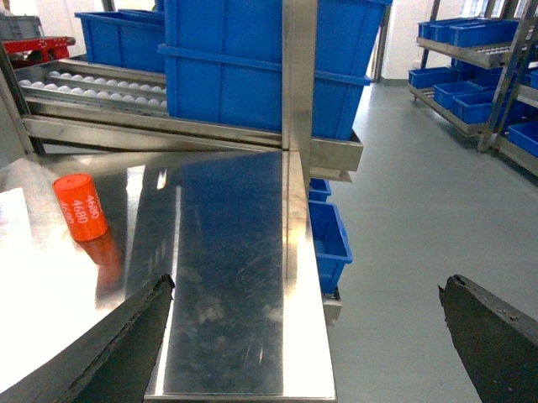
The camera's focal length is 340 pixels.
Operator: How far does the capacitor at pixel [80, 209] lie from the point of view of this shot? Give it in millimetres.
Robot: 443 millimetres
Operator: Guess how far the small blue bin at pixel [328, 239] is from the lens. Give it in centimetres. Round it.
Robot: 131 centimetres
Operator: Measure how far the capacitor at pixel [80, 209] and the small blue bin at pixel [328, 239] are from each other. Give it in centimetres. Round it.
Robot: 99 centimetres
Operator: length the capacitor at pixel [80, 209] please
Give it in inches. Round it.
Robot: 4 inches
